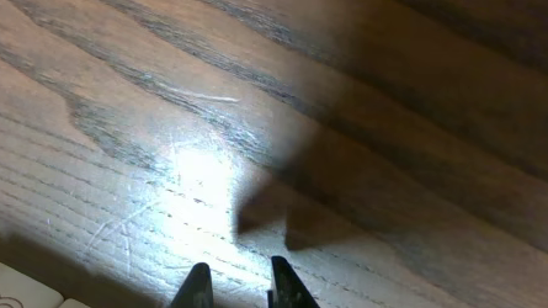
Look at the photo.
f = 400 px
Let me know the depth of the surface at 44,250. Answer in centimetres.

Around 12.0 cm.

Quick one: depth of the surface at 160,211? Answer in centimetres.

Around 10.9 cm.

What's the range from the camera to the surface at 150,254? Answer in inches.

4.5 in from the camera.

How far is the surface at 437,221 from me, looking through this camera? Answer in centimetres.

9.8 cm or so.

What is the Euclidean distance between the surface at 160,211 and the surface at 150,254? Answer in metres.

Just about 0.015 m.

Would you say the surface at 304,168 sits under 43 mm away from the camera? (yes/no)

No

